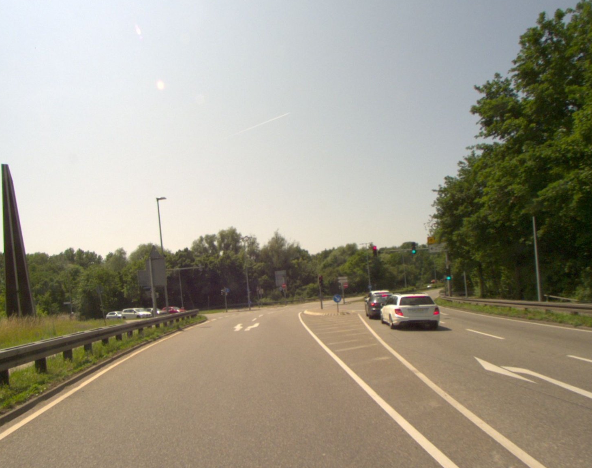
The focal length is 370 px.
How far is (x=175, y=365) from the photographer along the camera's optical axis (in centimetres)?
873

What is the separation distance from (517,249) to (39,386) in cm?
3058

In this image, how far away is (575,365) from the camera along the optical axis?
799 centimetres

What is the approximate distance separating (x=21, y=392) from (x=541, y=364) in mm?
10299

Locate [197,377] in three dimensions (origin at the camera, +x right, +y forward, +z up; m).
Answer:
(-2.12, 7.28, -3.04)

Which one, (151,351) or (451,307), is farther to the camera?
(451,307)

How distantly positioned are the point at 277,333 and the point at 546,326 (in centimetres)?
1074

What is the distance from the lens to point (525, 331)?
14.1 metres

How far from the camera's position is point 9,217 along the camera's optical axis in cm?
2426

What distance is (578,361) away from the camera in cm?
839

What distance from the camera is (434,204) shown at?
3081 cm

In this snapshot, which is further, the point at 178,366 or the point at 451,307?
the point at 451,307

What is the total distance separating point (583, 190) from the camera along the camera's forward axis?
50.0 feet

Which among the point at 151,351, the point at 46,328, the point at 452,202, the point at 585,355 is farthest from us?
the point at 452,202

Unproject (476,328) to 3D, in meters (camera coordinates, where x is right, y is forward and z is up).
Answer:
(7.03, 15.32, -3.85)

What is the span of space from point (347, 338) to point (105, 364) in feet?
27.1

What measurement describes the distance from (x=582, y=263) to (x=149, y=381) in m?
24.3

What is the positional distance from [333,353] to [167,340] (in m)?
8.04

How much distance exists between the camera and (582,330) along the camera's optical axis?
1368 centimetres

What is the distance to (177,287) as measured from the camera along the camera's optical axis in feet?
234

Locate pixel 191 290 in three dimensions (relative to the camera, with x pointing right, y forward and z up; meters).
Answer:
(-22.91, 76.47, -12.17)

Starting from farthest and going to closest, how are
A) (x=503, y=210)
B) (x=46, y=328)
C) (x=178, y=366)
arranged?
1. (x=503, y=210)
2. (x=46, y=328)
3. (x=178, y=366)

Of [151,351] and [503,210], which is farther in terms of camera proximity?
[503,210]
